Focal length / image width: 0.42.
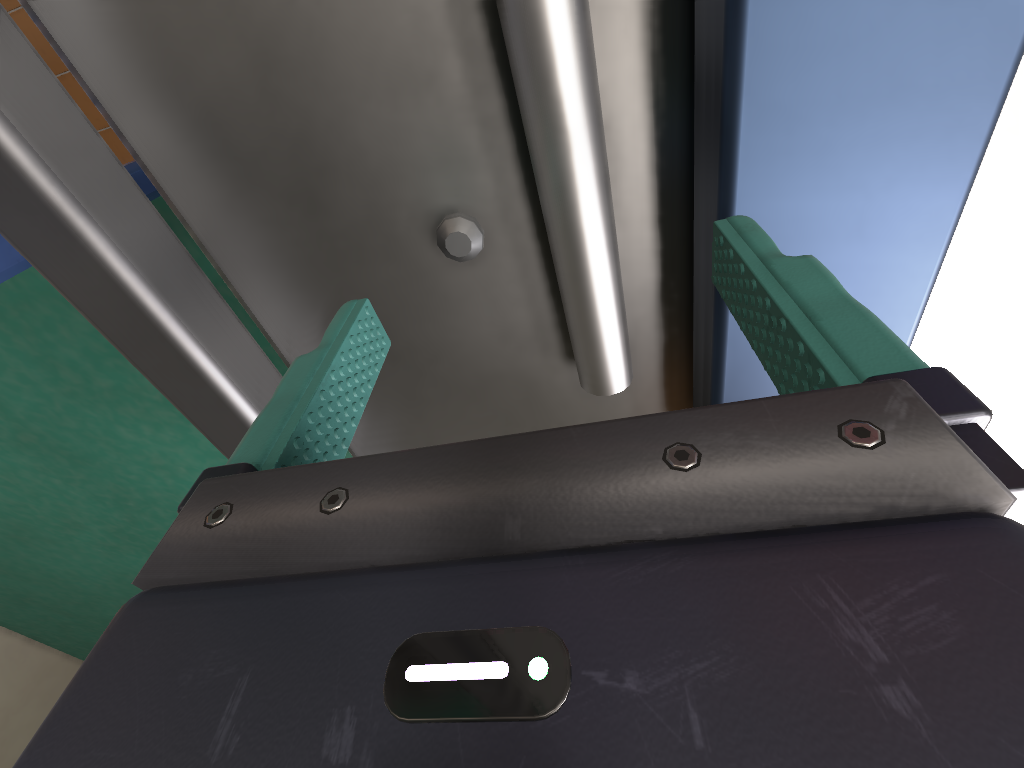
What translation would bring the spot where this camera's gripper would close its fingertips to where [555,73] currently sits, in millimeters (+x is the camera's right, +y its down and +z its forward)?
(6, -65, -8)

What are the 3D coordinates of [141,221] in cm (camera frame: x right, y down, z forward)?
(-15.6, -6.8, 19.0)

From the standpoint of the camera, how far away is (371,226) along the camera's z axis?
205 millimetres

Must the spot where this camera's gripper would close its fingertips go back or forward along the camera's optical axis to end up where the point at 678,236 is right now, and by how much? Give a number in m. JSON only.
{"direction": "forward", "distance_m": 0.053}

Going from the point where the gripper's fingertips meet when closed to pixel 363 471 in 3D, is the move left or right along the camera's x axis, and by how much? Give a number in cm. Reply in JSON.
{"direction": "left", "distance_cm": 3.1}

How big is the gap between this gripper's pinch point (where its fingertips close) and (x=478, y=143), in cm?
7.4

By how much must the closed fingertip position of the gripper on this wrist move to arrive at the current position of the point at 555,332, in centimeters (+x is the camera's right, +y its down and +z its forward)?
(1.6, 0.4, 8.9)

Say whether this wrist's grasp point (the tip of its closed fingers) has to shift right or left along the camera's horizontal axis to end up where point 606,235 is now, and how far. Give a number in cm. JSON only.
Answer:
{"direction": "right", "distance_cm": 3.0}

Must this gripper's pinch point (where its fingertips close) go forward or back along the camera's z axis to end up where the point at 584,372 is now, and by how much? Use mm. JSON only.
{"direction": "forward", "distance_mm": 75}

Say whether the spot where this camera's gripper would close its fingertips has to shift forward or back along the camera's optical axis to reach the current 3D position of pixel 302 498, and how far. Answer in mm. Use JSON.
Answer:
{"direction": "back", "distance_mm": 79}

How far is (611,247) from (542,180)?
0.038 meters

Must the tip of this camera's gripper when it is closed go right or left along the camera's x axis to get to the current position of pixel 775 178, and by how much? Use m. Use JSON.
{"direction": "right", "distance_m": 0.078}

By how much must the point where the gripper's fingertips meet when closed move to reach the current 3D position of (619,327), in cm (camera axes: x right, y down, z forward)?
(4.2, 0.6, 5.7)

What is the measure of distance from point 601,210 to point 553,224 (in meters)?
0.019

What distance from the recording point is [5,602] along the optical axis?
2.688 metres

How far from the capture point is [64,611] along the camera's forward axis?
8.995 feet

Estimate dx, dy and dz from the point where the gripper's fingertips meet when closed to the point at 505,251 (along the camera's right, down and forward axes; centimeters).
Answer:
(-1.0, -3.0, 6.1)

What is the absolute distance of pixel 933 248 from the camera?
0.160 m

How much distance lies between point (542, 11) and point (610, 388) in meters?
0.150

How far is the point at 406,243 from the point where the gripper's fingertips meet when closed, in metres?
0.089
